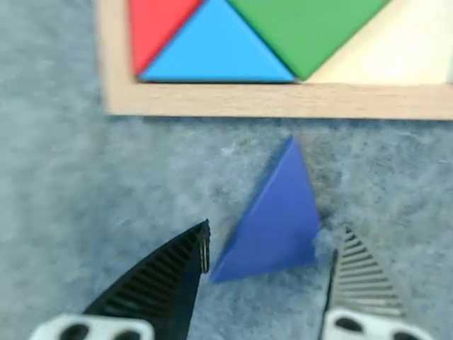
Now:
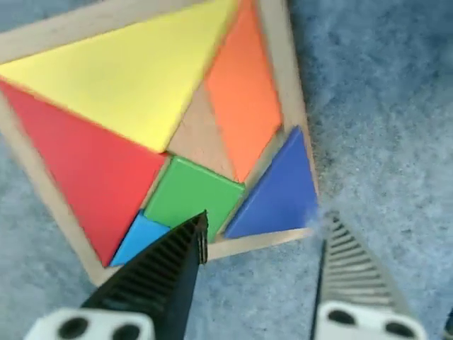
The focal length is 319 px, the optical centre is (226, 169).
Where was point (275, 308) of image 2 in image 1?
hidden
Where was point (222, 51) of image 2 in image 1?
out of view
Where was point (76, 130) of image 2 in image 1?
out of view
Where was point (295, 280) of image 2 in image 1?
[392, 217]
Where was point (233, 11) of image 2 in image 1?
out of view
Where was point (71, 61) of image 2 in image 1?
out of view
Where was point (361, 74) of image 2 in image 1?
out of view
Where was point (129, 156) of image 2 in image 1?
out of view
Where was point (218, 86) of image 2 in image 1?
out of view
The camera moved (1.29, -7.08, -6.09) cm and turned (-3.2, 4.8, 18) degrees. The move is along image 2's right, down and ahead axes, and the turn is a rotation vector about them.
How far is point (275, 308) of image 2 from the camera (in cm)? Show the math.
Same point in image 1: hidden, so can't triangulate
Estimated depth ~ 19.5 cm
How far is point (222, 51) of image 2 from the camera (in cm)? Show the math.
Same point in image 1: out of view, so can't triangulate
Estimated depth ~ 11.6 cm
